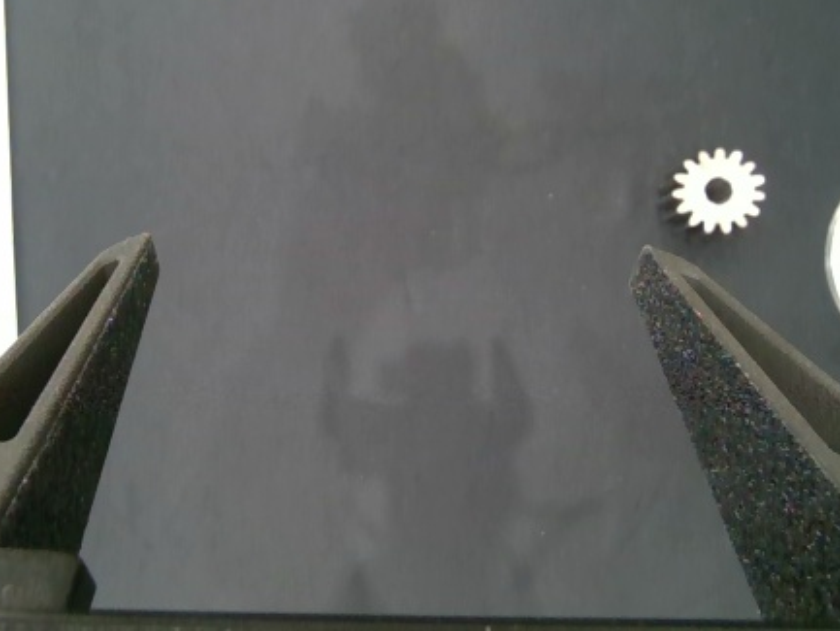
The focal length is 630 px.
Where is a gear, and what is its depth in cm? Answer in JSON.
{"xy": [720, 193], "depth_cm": 38.8}
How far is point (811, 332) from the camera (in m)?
0.388
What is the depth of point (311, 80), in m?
0.445
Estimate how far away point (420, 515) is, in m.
0.414
